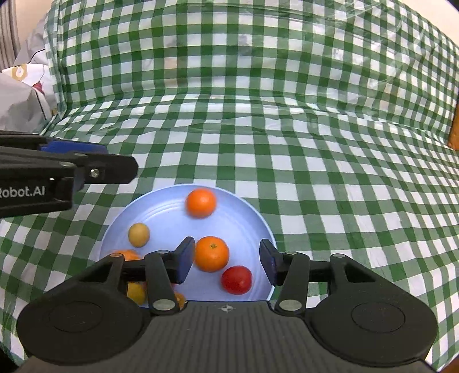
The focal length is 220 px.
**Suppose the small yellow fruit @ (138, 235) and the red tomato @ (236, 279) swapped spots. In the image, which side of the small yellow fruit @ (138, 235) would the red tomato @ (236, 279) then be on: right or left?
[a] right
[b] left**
b

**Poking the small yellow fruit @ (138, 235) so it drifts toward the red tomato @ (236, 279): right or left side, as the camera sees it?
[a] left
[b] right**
a

